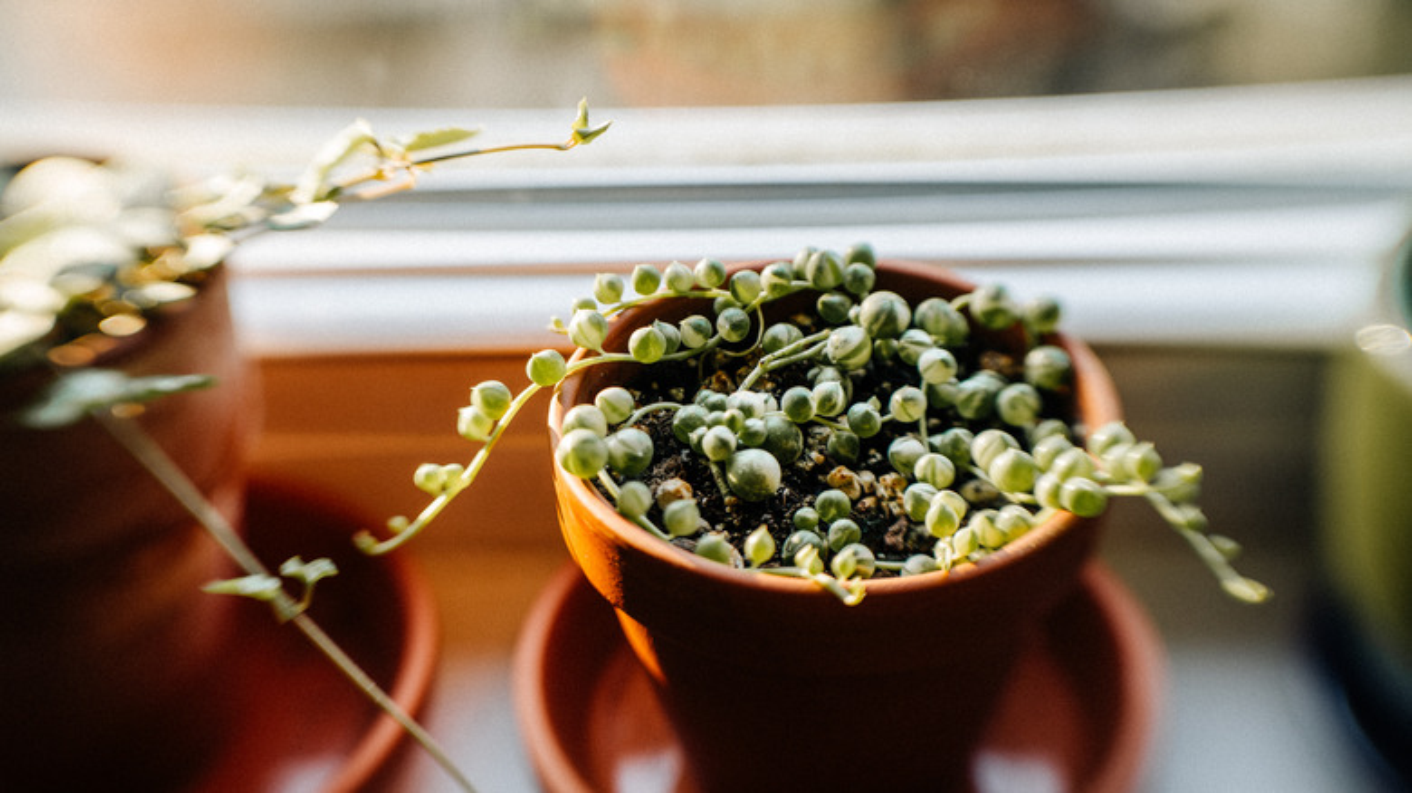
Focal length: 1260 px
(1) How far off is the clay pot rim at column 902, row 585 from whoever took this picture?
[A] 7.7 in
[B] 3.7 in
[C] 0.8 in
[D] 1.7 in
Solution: A
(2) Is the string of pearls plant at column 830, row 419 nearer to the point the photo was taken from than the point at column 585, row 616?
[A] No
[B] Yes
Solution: B
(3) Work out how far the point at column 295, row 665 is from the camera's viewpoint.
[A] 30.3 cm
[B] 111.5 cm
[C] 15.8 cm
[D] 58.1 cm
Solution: A
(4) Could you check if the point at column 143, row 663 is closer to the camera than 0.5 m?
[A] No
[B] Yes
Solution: B
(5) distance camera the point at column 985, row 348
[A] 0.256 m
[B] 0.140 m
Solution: A
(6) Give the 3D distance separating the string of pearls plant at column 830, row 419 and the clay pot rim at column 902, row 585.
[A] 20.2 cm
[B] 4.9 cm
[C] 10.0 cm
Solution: B
